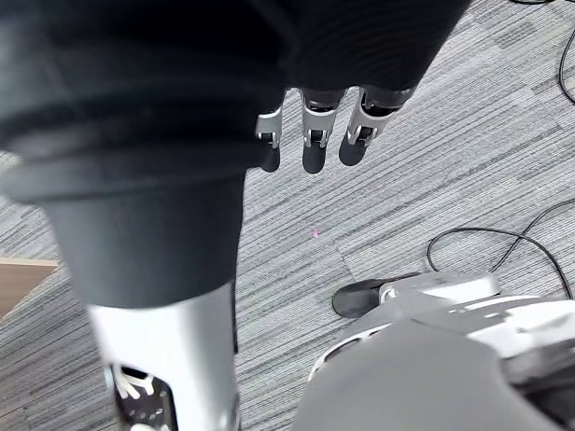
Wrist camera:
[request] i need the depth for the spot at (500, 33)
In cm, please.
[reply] 65.8 cm
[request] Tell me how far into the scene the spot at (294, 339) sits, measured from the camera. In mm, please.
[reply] 638 mm
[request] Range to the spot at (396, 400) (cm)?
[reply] 10.2 cm
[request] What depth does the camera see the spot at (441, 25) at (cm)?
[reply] 6.4 cm
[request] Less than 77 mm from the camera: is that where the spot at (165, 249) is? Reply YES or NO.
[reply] YES
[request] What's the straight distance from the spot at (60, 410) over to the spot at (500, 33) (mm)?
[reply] 1470 mm
